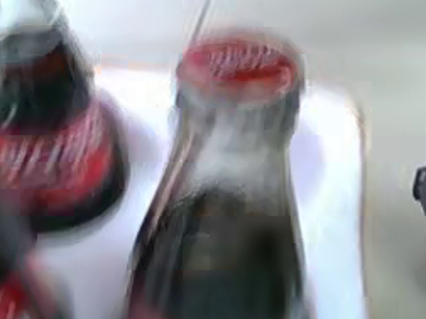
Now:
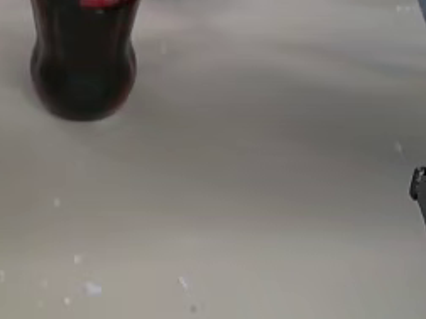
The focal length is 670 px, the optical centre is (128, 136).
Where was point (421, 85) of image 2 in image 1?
out of view
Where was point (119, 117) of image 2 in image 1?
out of view
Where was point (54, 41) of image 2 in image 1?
out of view
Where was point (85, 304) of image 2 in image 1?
out of view
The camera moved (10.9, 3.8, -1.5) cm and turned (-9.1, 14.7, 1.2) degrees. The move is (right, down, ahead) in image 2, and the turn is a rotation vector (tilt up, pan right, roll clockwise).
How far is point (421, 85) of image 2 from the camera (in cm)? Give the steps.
In image 1: out of view, so can't triangulate
Estimated depth ≈ 39.1 cm
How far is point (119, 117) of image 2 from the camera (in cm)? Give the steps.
In image 1: out of view, so can't triangulate
Estimated depth ≈ 35.2 cm
